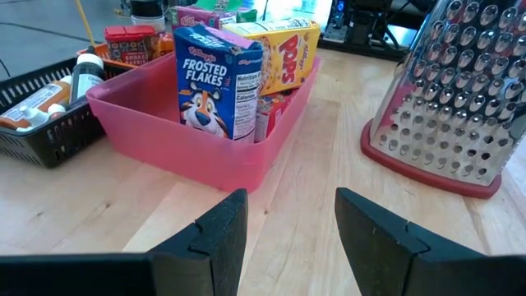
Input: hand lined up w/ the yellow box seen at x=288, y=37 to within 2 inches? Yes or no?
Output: no
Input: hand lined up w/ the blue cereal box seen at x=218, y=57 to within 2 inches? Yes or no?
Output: no
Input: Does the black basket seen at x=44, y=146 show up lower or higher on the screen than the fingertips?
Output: The black basket seen at x=44, y=146 is higher in the photo.
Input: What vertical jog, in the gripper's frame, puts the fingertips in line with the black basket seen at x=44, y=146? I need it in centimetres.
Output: Move 2.4 centimetres down.
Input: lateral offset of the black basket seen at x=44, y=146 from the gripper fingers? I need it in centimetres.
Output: That's 21.3 centimetres left.
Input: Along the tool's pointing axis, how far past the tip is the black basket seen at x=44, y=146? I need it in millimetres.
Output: About 131 millimetres.
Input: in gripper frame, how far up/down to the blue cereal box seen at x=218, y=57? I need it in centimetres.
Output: The gripper should go 5.3 centimetres up.
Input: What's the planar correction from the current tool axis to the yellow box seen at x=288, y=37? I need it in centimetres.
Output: The gripper should go 1.5 centimetres right and 7.3 centimetres up.
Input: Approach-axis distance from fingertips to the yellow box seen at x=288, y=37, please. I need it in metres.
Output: The yellow box seen at x=288, y=37 is 0.231 metres ahead.
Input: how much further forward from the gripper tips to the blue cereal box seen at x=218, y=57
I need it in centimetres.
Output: I'd say 13.9 centimetres.
